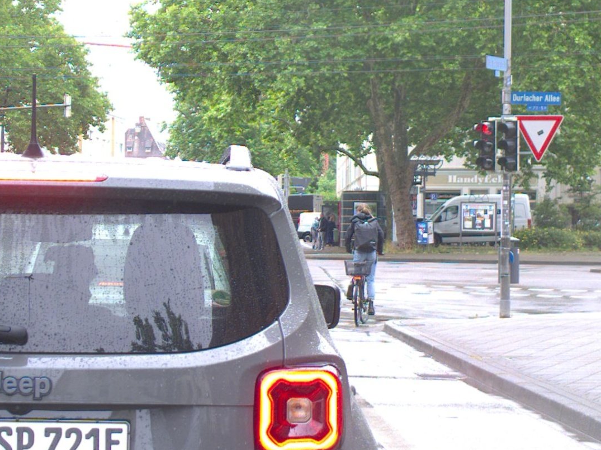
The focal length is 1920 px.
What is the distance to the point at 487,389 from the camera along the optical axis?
1788cm

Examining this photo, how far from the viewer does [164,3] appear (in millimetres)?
76250

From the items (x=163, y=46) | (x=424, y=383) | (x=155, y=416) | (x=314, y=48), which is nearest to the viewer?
(x=155, y=416)

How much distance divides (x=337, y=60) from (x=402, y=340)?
4768 centimetres

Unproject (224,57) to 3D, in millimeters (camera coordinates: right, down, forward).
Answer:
(-2953, -6461, 74437)

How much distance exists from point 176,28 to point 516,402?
5930 centimetres

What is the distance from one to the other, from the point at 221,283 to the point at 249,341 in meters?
0.16

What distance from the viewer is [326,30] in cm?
7101

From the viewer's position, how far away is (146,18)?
249 ft

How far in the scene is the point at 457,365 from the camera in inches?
815

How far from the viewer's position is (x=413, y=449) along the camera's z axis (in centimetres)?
1286

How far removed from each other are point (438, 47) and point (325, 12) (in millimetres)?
4616

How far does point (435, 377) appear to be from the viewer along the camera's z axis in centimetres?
1920

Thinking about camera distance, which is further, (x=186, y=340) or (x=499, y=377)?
(x=499, y=377)

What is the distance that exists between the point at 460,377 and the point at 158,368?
1504cm

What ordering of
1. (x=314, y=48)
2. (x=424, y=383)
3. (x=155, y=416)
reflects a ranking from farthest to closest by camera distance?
1. (x=314, y=48)
2. (x=424, y=383)
3. (x=155, y=416)

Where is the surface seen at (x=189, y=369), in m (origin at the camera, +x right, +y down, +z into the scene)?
(-0.25, 0.33, 4.38)

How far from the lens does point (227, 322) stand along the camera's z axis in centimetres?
443

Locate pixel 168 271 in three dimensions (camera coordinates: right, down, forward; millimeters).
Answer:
(-307, 107, 4440)

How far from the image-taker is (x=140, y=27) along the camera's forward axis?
252 ft

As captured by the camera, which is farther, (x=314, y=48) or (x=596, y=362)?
(x=314, y=48)

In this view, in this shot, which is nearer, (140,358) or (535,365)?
(140,358)

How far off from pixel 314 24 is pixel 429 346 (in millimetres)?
49072
